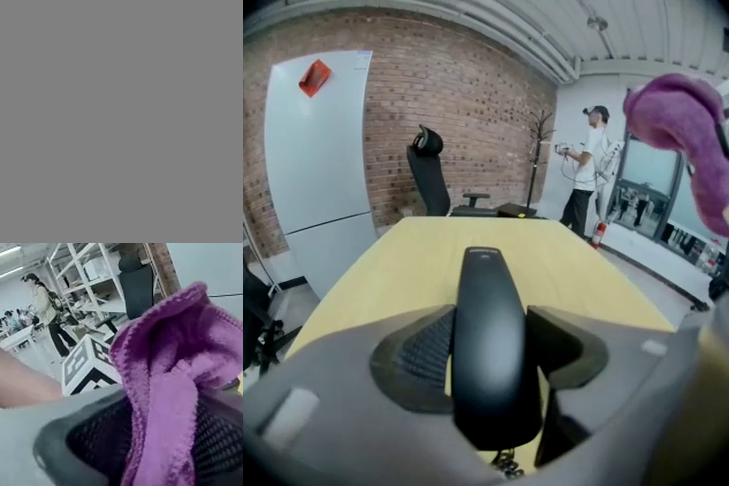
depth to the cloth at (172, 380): 101 mm
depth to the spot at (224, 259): 684 mm
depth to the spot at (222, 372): 101 mm
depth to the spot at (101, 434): 91 mm
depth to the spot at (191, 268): 881 mm
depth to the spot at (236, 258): 626 mm
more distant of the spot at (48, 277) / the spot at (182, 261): the spot at (48, 277)
